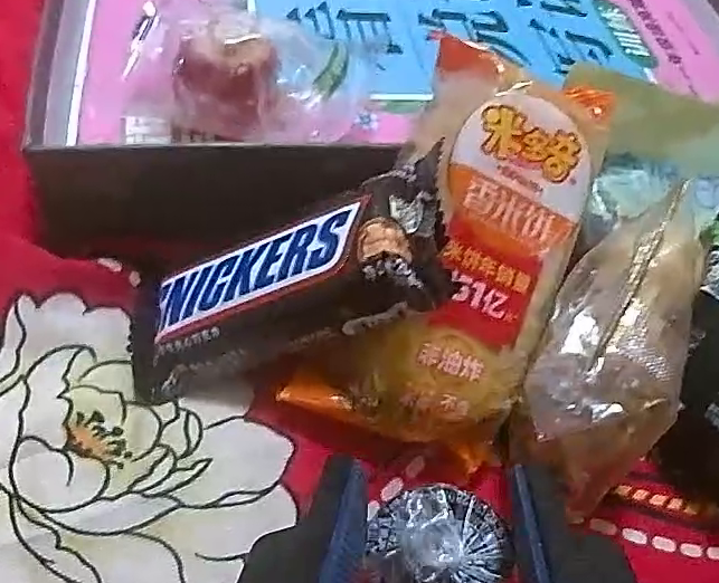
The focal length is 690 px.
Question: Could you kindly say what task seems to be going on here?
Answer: Picking up wrapped snacks

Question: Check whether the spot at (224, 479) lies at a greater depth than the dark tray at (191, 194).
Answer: No

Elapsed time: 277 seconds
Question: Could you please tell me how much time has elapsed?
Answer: 277 seconds

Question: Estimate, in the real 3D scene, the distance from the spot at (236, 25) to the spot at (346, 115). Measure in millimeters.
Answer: 40 millimeters or so.

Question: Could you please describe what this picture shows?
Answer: Several wrapped snacks lie on a red floral cloth beside a dark-sided box, with a gripper's jaws around a shiny clear-wrapped item at the bottom edge.

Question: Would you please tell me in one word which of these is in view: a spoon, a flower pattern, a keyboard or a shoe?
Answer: Flower

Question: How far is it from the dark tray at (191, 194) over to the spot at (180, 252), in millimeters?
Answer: It comes to 16 millimeters.

